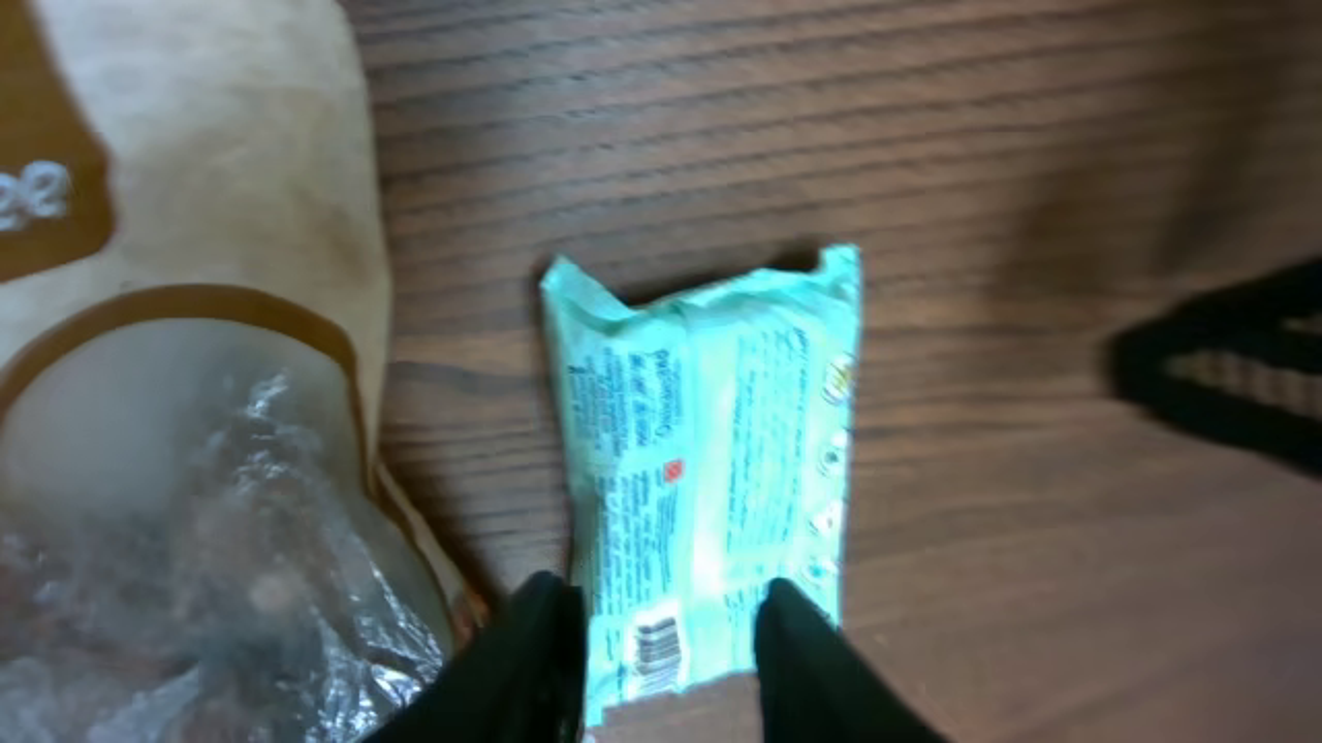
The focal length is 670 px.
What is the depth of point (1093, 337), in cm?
21.6
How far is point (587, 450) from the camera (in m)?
0.15
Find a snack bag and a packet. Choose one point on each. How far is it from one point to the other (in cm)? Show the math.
Snack bag: pixel (236, 597), depth ≈ 12.7 cm
Packet: pixel (705, 378), depth ≈ 14.9 cm
Difference across the image ≈ 10.0 cm
Depth difference = 14.9 − 12.7 = 2.2 cm
Total distance = √(difference across the image² + depth difference²) = √(10.0² + 2.2²) = 10.2 cm
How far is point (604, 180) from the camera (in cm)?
15.9
